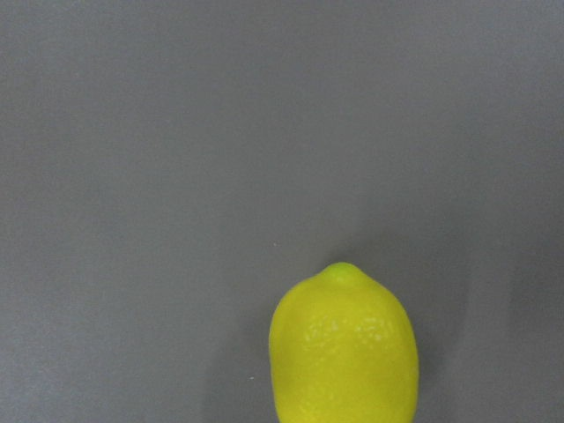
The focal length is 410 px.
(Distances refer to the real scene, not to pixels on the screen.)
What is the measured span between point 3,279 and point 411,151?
22.7 centimetres

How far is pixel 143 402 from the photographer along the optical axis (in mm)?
216

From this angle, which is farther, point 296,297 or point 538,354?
point 538,354

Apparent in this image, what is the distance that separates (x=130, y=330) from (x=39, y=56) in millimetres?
154

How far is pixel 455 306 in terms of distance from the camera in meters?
0.215

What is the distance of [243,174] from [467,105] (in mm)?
123

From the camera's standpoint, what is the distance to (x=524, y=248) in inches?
8.44

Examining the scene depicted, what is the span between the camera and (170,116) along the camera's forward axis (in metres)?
0.218

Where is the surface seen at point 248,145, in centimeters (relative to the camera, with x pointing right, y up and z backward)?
(-1.8, 3.6, -21.7)

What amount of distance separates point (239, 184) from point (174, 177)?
0.114 feet

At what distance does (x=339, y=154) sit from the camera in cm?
21.6

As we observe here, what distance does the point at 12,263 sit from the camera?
21.8 cm

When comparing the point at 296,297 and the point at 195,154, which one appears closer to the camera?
the point at 296,297

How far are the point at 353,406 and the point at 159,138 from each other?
159 millimetres

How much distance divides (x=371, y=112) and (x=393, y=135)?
1.7 cm

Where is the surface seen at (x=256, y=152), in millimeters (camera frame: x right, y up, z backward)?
(-14, 32, -217)

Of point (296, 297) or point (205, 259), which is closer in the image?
point (296, 297)

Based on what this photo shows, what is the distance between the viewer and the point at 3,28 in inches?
8.63

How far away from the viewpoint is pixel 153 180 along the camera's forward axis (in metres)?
0.218

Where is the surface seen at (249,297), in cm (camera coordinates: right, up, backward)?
(-1.7, -4.4, -21.7)

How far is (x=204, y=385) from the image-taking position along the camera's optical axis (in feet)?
0.709
